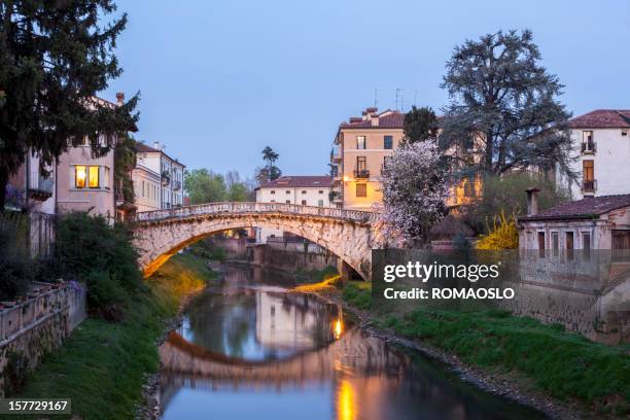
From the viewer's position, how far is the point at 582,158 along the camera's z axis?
2083 inches

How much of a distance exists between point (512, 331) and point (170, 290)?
3062cm

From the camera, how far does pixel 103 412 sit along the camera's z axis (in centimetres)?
1853

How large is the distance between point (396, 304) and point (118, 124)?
23047 millimetres

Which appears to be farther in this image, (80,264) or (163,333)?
(163,333)

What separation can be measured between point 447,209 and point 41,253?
1035 inches

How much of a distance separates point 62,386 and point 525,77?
32.9 m

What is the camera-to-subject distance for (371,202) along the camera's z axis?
70188 mm

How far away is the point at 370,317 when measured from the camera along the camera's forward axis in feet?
145

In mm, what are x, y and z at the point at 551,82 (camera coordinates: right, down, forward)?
(13517, -7274, 43156)

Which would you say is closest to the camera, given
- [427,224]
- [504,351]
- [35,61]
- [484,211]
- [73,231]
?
[35,61]

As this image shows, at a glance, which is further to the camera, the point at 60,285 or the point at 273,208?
the point at 273,208

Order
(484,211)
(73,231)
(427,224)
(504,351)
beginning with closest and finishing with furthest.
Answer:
1. (504,351)
2. (73,231)
3. (484,211)
4. (427,224)

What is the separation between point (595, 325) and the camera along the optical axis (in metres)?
25.3

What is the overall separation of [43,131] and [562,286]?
19339mm

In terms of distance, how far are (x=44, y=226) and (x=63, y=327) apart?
955cm

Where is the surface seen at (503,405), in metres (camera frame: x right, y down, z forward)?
(6.09, 6.29, 24.31)

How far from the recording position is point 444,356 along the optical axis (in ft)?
105

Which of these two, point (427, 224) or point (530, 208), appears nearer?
point (530, 208)

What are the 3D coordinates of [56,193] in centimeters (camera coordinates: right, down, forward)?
(-1463, -96, 4262)

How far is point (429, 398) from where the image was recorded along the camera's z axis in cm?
2617

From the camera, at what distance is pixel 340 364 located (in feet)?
107

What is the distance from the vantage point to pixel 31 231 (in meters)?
29.4
